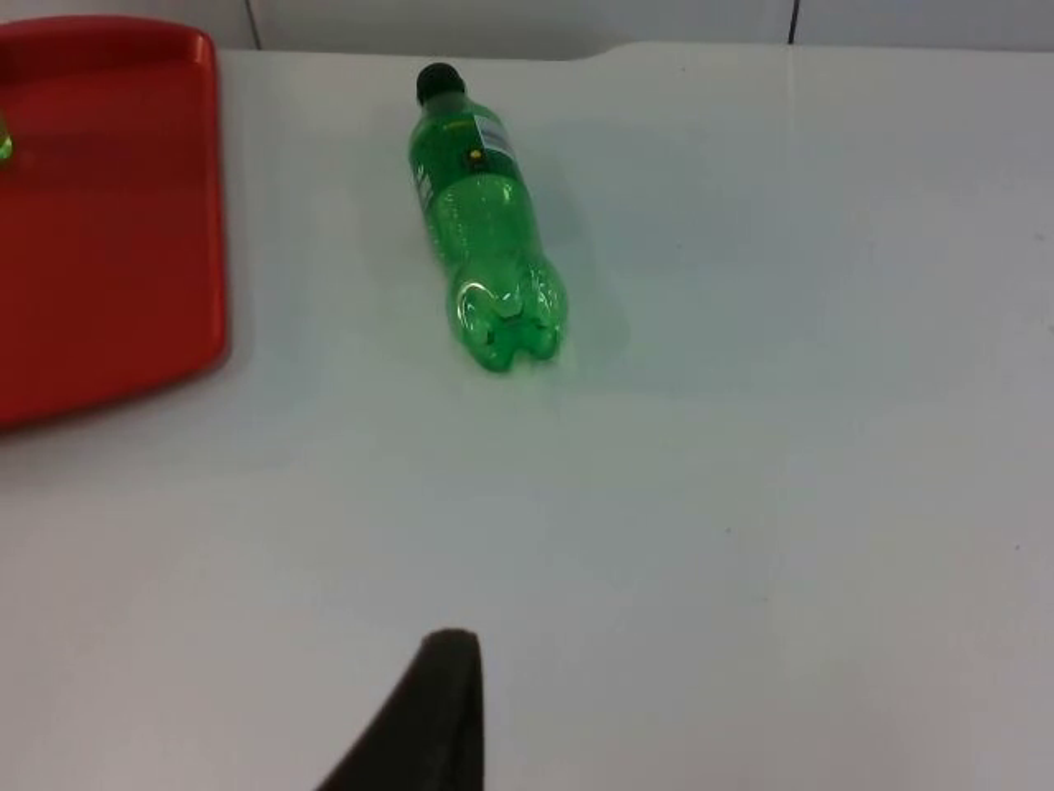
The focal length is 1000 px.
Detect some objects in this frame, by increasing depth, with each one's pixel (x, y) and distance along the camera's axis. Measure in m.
green plastic bottle: [504, 299]; 0.487 m
red tray: [112, 287]; 0.578 m

